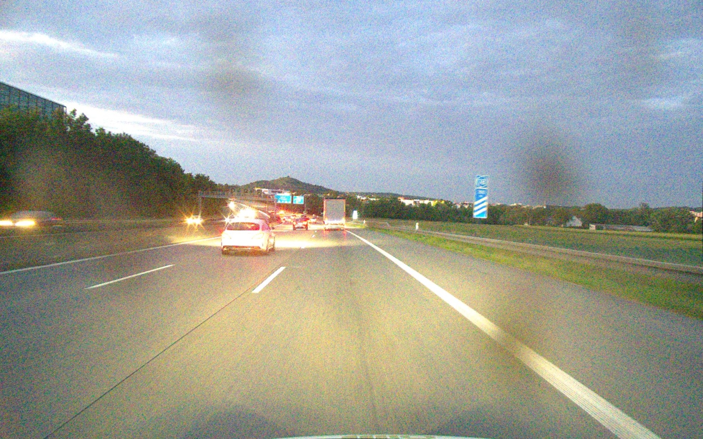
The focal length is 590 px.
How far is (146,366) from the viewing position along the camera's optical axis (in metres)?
6.07

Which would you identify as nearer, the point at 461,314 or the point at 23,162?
the point at 461,314

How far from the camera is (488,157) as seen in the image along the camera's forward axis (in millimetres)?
31449

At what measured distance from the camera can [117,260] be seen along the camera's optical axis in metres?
20.8

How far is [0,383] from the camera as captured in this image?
5.41 metres

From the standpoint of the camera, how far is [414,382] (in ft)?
18.4

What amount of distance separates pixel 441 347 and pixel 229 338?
2670 millimetres

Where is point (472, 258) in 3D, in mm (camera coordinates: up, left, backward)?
(-1625, -4672, -23917)

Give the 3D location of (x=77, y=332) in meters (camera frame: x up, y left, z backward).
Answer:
(-1.46, 3.67, -7.76)

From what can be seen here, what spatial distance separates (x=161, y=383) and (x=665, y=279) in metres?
11.1

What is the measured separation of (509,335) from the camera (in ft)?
25.8

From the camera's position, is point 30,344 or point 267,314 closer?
point 30,344

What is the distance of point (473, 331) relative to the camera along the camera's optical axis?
320 inches

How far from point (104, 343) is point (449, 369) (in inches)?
164

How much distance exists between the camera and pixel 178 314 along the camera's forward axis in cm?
932

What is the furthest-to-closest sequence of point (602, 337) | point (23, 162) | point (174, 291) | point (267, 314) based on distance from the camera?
1. point (23, 162)
2. point (174, 291)
3. point (267, 314)
4. point (602, 337)

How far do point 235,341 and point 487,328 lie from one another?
3515 millimetres

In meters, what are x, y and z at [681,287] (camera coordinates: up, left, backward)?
(-1.42, -6.81, -12.40)

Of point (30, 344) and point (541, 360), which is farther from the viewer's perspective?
point (30, 344)

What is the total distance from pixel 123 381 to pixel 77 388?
418 mm

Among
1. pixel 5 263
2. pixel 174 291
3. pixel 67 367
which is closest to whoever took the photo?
pixel 67 367

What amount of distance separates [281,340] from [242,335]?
631 millimetres

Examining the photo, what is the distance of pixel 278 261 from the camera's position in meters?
20.9
